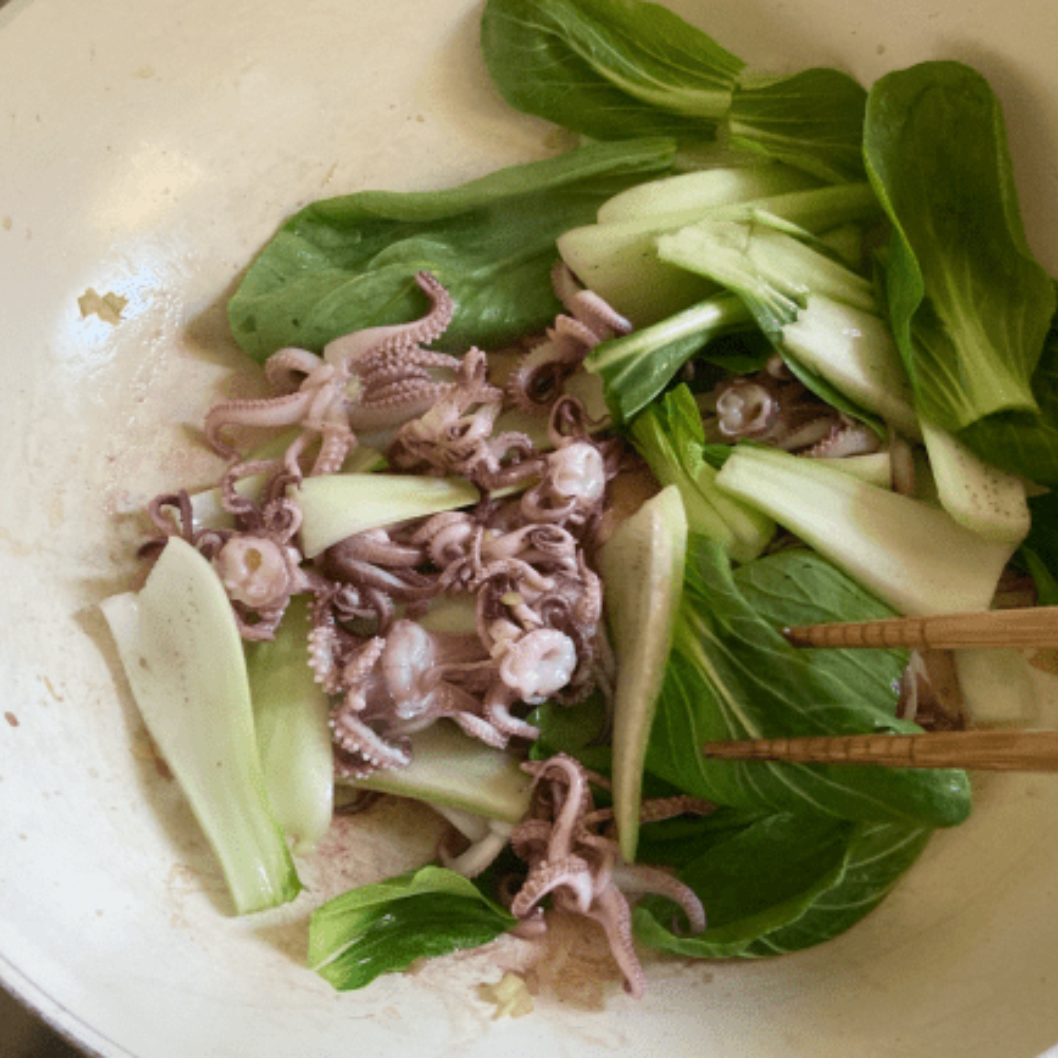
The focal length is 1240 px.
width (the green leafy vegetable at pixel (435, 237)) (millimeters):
35
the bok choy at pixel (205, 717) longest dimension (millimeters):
69
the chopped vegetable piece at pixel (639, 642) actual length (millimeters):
69
